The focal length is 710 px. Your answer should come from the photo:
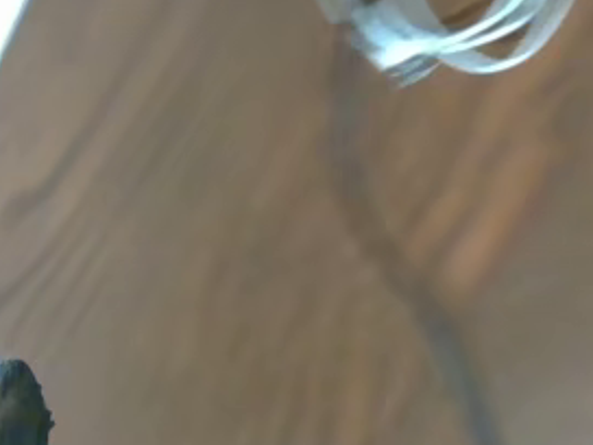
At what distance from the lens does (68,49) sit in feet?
1.534

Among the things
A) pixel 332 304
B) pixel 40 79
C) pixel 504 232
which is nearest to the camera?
pixel 504 232

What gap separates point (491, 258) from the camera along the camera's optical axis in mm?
336

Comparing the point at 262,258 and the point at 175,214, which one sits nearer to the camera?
the point at 262,258

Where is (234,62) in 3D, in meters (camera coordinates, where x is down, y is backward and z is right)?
(-0.092, -0.406, -0.035)

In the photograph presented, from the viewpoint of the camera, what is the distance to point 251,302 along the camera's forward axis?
1.319ft

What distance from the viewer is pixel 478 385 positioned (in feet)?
1.115

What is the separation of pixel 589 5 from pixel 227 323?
0.834 feet

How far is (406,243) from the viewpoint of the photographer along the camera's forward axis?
357 mm

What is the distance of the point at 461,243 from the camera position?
0.343 meters

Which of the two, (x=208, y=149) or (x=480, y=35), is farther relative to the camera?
(x=208, y=149)

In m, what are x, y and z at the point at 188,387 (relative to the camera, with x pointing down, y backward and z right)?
(0.093, -0.423, -0.060)

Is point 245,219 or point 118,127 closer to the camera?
point 245,219

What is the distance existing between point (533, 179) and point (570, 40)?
6.8cm

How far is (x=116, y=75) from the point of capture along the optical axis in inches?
17.63

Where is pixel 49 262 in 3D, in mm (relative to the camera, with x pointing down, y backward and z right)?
(25, -475, -156)

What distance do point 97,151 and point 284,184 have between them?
0.136 meters

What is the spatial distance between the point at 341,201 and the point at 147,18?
173 millimetres

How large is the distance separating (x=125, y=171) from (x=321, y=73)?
14.3cm

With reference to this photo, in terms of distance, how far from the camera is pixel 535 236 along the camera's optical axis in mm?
325

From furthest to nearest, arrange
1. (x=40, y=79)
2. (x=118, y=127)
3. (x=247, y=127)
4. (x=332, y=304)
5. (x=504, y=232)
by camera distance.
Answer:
(x=40, y=79)
(x=118, y=127)
(x=247, y=127)
(x=332, y=304)
(x=504, y=232)

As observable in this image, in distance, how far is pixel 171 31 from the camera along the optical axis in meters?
0.428

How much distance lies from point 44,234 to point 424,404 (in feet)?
0.882
